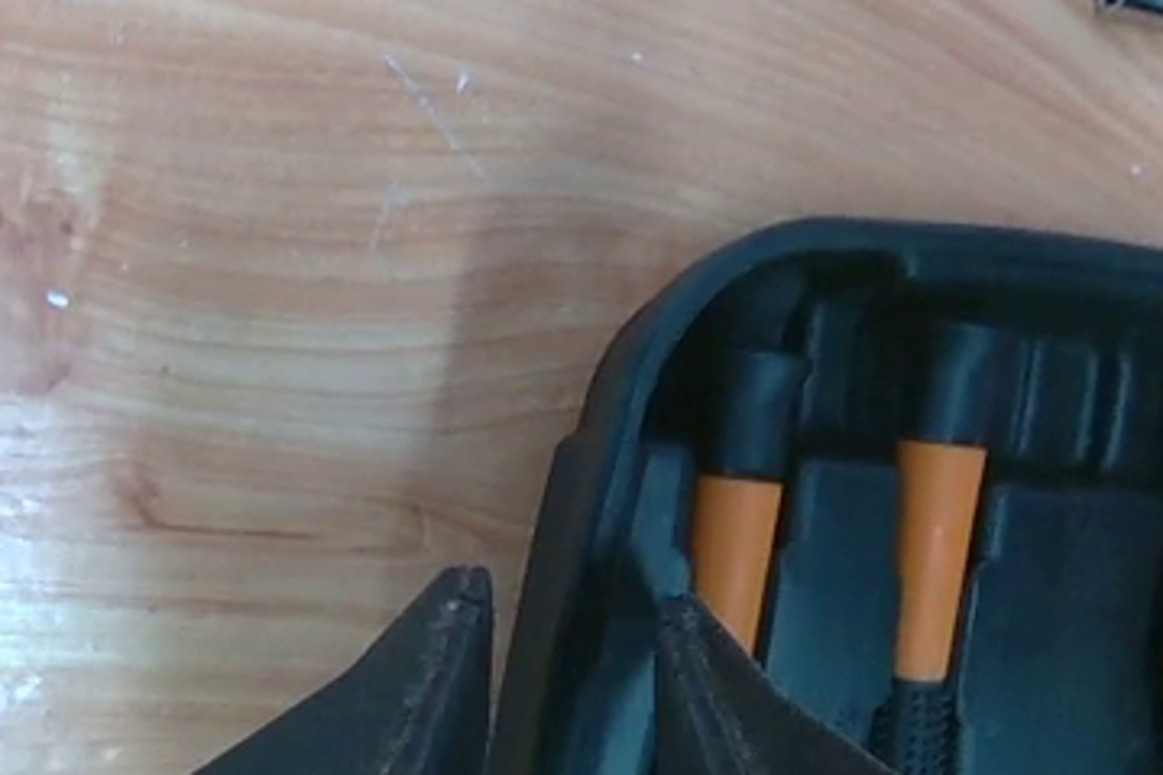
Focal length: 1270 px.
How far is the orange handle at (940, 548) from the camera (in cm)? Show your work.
True size: about 3.1 cm
Opposite edges: (939, 679), (942, 446)
Apparent size = sqrt((942 - 939)^2 + (679 - 446)^2) = 233 px
Depth = focal length * true size / apparent size = 1270 * 3.1 / 233 = 16.9 cm
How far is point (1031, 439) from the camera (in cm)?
18.6
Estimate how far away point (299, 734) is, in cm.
9.6
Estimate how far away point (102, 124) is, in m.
0.155
